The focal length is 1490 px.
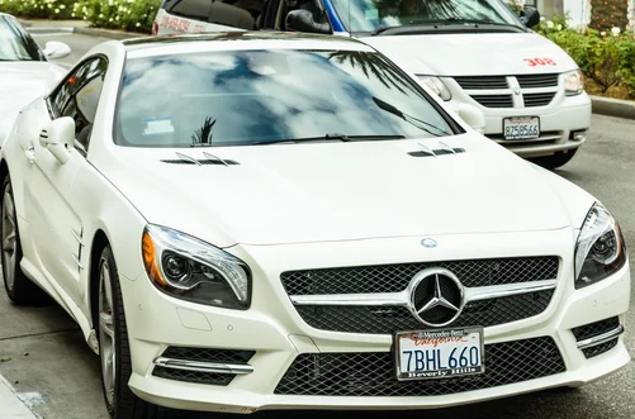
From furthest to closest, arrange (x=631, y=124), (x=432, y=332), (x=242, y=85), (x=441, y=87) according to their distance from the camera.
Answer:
(x=631, y=124) > (x=441, y=87) > (x=242, y=85) > (x=432, y=332)

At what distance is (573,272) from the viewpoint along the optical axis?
572 cm

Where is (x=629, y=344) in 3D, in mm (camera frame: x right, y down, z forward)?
(1517, 660, 7226)

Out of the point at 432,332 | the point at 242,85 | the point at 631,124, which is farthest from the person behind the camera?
the point at 631,124

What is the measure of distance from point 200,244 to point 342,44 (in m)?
2.44

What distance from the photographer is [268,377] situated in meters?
5.44

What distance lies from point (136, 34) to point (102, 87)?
2578 cm

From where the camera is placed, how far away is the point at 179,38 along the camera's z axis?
25.0 feet

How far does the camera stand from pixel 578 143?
490 inches

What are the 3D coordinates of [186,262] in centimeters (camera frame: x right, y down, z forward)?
(-48, 20, 551)

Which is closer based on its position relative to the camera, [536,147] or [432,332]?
[432,332]

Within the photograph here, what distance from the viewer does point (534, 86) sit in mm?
12180

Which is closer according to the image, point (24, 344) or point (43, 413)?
point (43, 413)

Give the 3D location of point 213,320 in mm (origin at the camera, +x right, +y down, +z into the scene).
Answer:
(-378, 406, 5417)

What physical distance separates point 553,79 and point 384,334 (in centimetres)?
731

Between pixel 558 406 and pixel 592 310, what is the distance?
2.08ft

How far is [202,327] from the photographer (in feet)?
17.8

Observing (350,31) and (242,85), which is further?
(350,31)

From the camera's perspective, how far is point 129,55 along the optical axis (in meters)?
7.31

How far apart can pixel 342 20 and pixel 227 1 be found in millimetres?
1951

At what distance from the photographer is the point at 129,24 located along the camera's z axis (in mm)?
33603

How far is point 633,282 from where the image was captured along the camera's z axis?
8703mm

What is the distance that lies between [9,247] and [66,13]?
1287 inches
